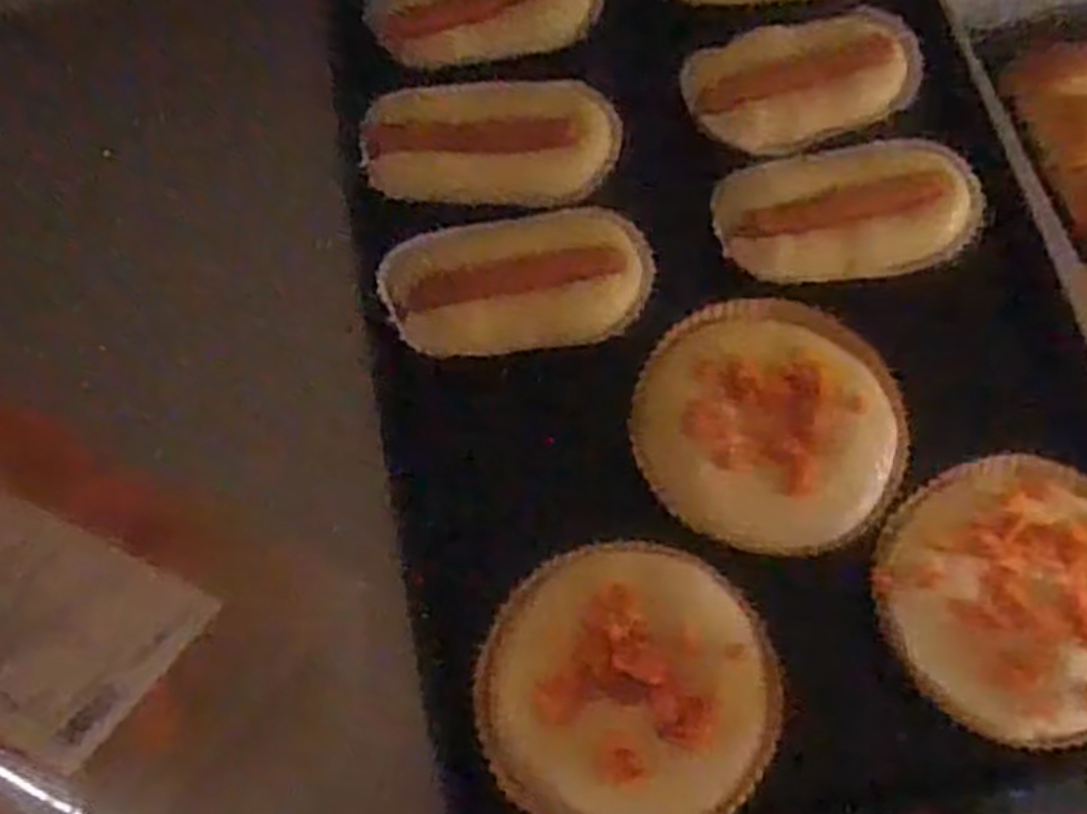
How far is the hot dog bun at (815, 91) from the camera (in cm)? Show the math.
Edges: (692, 117), (916, 36)
Physical size ≈ 15.2 cm
Size in the image = √((916 − 692)² + (117 − 36)²) = 238 px
Focal length ≈ 1100 px
Depth = focal length × physical size / size in the image = 1100 × 15.2 / 238 = 70.3 cm
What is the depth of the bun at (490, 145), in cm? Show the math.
Edges: (359, 148), (623, 142)
Physical size ≈ 16.4 cm
Size in the image = √((623 − 359)² + (148 − 142)²) = 264 px
Depth = focal length × physical size / size in the image = 1100 × 16.4 / 264 = 68.3 cm
